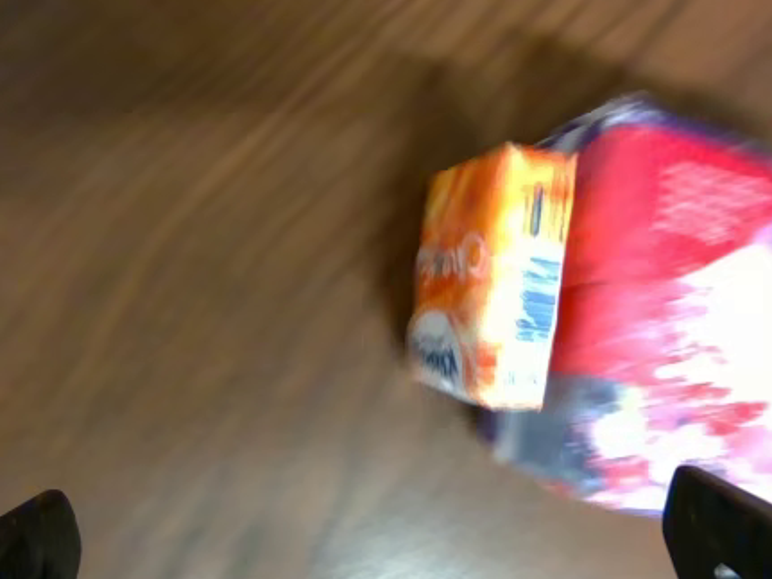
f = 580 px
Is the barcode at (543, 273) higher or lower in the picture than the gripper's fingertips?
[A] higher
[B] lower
[A] higher
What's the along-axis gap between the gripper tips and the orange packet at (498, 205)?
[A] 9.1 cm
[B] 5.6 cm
[A] 9.1 cm
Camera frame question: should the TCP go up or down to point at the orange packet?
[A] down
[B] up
[B] up
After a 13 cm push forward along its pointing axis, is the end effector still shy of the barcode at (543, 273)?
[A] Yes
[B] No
[B] No
